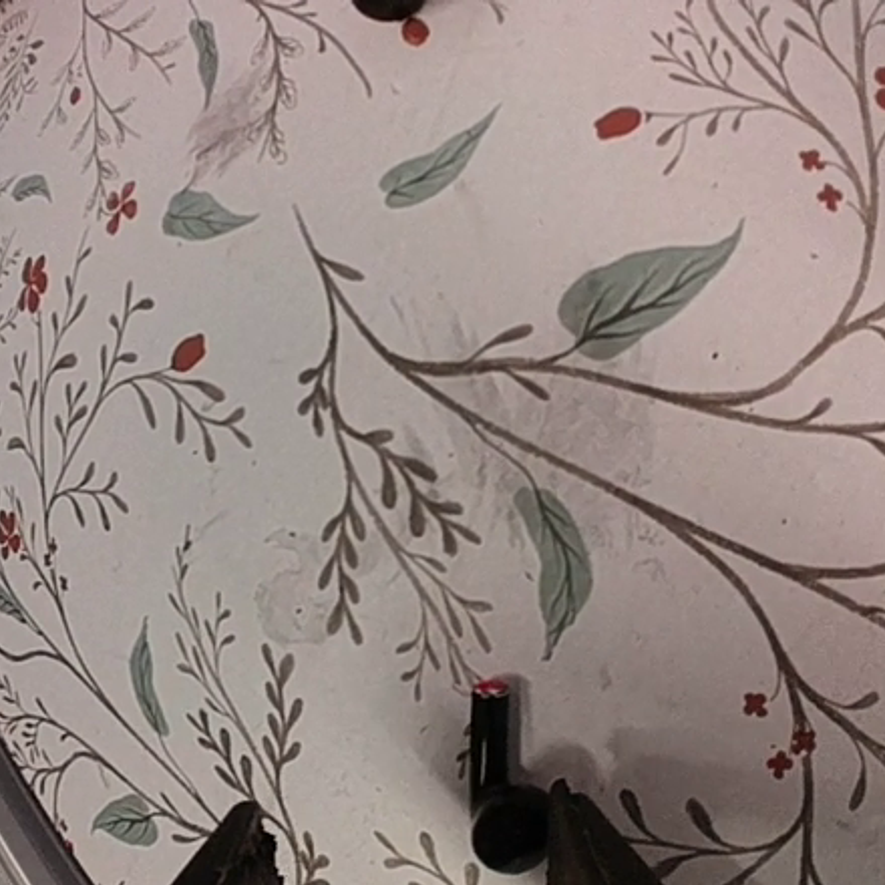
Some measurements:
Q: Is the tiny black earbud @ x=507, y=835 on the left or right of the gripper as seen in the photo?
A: Right.
